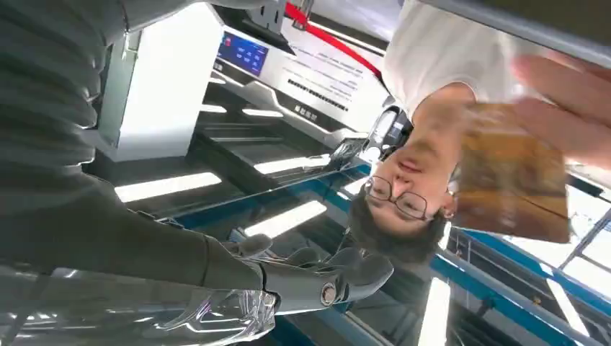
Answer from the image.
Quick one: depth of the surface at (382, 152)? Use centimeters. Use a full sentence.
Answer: The depth of the surface at (382, 152) is 183.0 centimeters.
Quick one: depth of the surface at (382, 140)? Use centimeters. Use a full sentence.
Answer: The depth of the surface at (382, 140) is 180.9 centimeters.
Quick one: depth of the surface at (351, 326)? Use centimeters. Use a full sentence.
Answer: The depth of the surface at (351, 326) is 219.2 centimeters.
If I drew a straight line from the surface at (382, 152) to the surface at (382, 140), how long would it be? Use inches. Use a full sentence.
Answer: In the real scene, the surface at (382, 152) and the surface at (382, 140) are separated by 2.9 inches, point to point.
